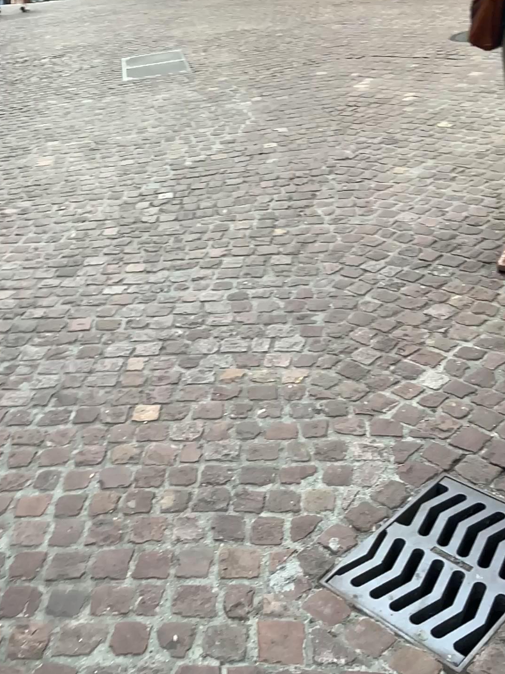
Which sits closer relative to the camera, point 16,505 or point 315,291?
point 16,505

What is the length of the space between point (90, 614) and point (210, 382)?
1.02 meters

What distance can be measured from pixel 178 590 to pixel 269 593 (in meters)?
0.22

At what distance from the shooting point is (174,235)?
3.85 m

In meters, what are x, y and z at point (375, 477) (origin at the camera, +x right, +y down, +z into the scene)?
(0.35, 0.40, 2.12)

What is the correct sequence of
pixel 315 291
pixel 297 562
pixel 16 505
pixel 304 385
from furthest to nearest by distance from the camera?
pixel 315 291 → pixel 304 385 → pixel 16 505 → pixel 297 562

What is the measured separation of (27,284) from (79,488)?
161cm

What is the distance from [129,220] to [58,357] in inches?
56.3

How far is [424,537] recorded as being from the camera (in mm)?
1921

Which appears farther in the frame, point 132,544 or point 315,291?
point 315,291

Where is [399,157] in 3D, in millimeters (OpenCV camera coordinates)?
(876, -1067, 4478)

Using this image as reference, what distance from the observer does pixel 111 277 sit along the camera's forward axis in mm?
3480

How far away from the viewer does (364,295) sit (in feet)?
10.0

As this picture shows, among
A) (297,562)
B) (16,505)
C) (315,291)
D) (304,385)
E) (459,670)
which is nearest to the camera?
(459,670)

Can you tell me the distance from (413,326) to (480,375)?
1.28 ft

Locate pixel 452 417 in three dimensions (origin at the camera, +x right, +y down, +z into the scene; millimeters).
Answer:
(619, 251, 2316)

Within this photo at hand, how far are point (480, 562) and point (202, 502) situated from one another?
29.4 inches

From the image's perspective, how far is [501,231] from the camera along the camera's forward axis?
3.44 meters

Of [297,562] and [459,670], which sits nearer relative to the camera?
[459,670]

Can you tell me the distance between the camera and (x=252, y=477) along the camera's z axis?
84.8 inches

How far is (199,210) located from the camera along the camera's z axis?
13.5 feet

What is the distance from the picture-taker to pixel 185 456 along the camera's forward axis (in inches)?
89.1

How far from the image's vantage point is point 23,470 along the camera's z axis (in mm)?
2282
